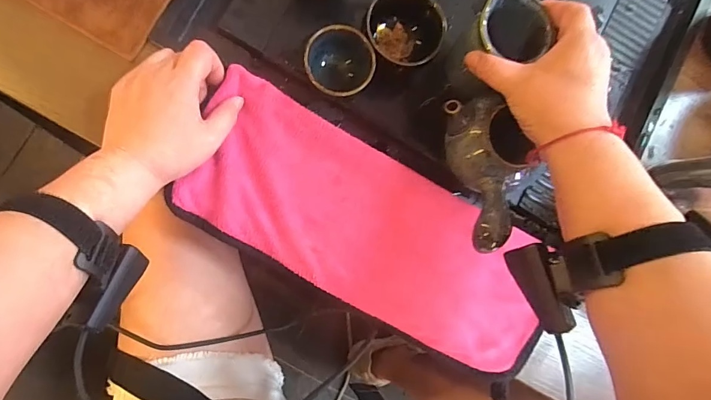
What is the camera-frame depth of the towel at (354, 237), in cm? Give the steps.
Edge pixels: (213, 154), (539, 333)
Physical size parallel to the image plane ≈ 34.1 cm
Size in the image = √((539 - 213)² + (333 - 154)²) = 372 px
Focal length ≈ 400 px
Distance = focal length × physical size / size in the image = 400 × 34.1 / 372 = 36.7 cm
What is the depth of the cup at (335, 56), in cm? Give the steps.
Edge pixels: (303, 61), (376, 61)
Physical size parallel to the image plane ≈ 6.7 cm
Size in the image = 376 - 303 = 73 px
Distance = focal length × physical size / size in the image = 400 × 6.7 / 73 = 36.7 cm
